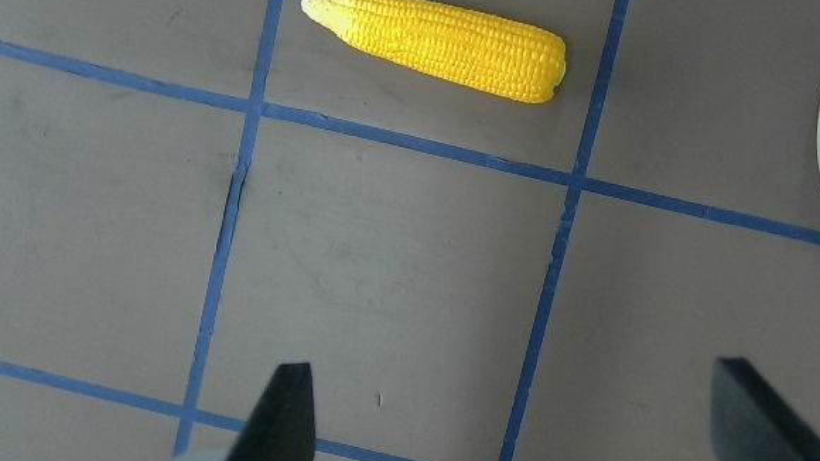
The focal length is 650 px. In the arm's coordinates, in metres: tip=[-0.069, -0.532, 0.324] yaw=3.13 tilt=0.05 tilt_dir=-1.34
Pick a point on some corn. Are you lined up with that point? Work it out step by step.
Corn: at (485, 53)
Going straight down, the gripper lands at: (479, 195)
Gap right in the image ~ 0.003 m
Gap up in the image ~ 0.100 m
Image right, in the arm's axes = (cos(yaw), sin(yaw)) = (cos(3.13), sin(3.13)) = (-1.000, 0.012)
Image up, in the arm's axes = (-sin(yaw), cos(yaw)) = (-0.012, -1.000)
Move = gap right * image right + gap up * image up = 0.003 * (-1.000, 0.012) + 0.100 * (-0.012, -1.000) = (-0.004, -0.100) m
Goal = tip + move = (-0.069, -0.532) + (-0.004, -0.100) = (-0.073, -0.632) m
Distance to move = sqrt((-0.004)**2 + (-0.100)**2) = 0.100 m
Lined up (within 0.02 m)? 0.100 >= 0.02, so no
